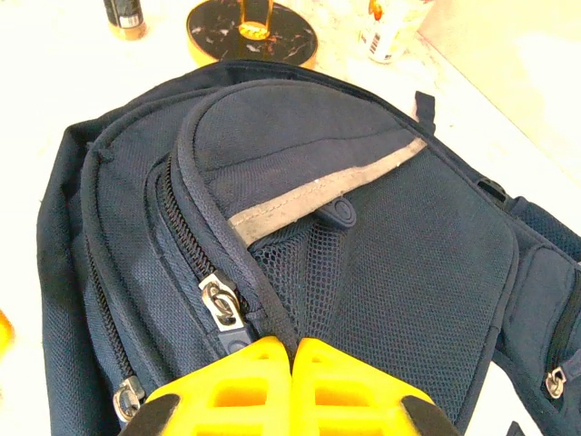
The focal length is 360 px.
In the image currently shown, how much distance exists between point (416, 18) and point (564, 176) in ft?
0.82

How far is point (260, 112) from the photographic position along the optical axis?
0.17 meters

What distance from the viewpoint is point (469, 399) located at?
0.533 ft

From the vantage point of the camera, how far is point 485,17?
1.422 feet

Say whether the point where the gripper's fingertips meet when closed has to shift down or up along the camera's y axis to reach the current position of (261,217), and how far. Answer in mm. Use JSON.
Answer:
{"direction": "up", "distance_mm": 37}

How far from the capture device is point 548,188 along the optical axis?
39.5cm

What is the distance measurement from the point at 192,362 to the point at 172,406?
47mm

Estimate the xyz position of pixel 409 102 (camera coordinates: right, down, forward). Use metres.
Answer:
(0.145, -0.144, 0.430)

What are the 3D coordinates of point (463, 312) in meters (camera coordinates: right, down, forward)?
(0.093, 0.050, 0.192)

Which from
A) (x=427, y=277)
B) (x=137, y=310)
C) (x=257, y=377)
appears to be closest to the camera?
(x=257, y=377)

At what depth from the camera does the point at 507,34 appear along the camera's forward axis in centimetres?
41.8

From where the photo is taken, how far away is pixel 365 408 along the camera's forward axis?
6.0cm

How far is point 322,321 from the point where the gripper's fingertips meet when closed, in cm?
3.7

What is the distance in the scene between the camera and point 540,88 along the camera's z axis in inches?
15.98

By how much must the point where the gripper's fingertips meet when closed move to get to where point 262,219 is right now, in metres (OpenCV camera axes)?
(-0.010, -0.037, 0.029)

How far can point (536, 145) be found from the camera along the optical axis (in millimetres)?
430

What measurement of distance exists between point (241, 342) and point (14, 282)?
229mm

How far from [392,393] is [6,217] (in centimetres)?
30.8

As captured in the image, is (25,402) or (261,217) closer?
(261,217)

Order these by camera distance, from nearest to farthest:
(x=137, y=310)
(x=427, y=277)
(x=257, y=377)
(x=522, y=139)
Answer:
1. (x=257, y=377)
2. (x=137, y=310)
3. (x=427, y=277)
4. (x=522, y=139)

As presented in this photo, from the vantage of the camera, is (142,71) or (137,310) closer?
(137,310)

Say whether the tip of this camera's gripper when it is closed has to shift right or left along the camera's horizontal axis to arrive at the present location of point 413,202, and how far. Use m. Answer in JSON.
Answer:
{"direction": "right", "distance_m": 0.078}

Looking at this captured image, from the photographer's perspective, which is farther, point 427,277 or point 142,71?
point 142,71

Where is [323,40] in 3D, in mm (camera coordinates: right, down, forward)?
(44, -237, 467)

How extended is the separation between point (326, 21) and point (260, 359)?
518 mm

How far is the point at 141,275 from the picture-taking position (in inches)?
4.66

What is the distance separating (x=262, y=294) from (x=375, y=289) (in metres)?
0.09
